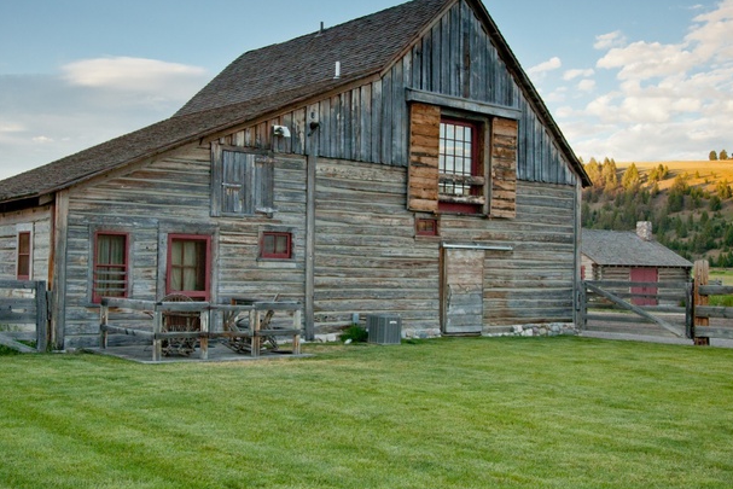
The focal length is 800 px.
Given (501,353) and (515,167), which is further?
(515,167)

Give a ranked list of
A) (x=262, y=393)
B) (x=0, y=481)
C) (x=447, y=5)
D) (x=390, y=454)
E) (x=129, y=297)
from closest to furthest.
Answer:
(x=0, y=481) → (x=390, y=454) → (x=262, y=393) → (x=129, y=297) → (x=447, y=5)

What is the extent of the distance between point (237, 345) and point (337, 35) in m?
12.8

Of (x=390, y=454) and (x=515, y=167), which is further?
(x=515, y=167)

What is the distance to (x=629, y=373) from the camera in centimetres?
1387

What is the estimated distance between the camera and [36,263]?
16.5 metres

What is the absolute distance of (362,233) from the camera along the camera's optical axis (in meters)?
19.7

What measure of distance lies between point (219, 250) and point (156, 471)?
11238mm

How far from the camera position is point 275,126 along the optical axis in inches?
711

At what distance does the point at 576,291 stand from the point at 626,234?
30.7 meters

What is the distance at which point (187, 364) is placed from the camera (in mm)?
13406

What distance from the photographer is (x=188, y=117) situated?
81.4 feet

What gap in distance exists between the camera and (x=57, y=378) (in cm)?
1113

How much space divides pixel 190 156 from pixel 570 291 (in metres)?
12.8

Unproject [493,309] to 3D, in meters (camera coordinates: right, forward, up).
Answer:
(3.54, 22.62, -1.83)

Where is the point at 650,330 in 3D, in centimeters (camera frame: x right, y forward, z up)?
(856, 2463, -259)

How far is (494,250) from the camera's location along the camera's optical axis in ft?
74.0

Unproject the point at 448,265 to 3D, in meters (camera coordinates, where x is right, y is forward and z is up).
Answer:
(2.18, 21.44, -0.54)

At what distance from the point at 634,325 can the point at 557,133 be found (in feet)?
23.3

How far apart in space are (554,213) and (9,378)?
1713cm

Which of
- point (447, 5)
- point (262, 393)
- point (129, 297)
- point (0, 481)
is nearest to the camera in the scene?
point (0, 481)

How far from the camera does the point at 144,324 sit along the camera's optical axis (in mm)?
16349

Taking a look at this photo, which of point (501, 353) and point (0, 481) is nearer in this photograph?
point (0, 481)
